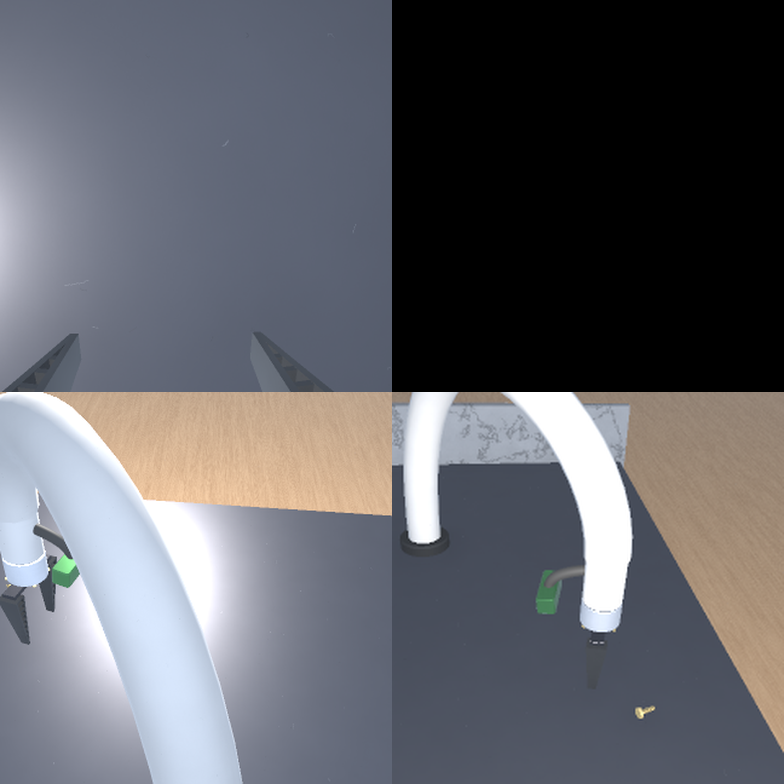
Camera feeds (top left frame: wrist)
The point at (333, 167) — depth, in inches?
That's 5.3 in.
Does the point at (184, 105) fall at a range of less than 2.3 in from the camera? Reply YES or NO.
NO
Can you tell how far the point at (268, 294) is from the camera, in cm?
13.6 cm from the camera.
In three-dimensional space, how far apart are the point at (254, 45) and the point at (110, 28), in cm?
Estimated: 5.6 cm.
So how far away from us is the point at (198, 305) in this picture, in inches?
5.2 in, roughly.
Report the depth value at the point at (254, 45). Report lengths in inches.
Somewhere near 5.1 in.
